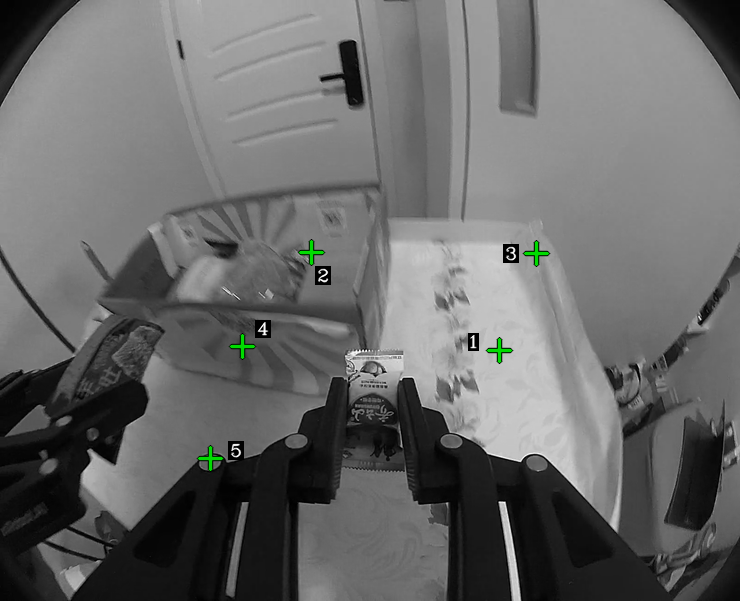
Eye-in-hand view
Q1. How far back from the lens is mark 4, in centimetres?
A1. approx. 20.3 centimetres

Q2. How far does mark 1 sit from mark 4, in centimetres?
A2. approx. 21.9 centimetres

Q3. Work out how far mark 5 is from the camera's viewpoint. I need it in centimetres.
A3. approx. 6.2 centimetres

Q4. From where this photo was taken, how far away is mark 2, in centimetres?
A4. approx. 32.2 centimetres

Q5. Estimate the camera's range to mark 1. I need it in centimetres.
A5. approx. 23.8 centimetres

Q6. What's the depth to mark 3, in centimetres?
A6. approx. 25.7 centimetres

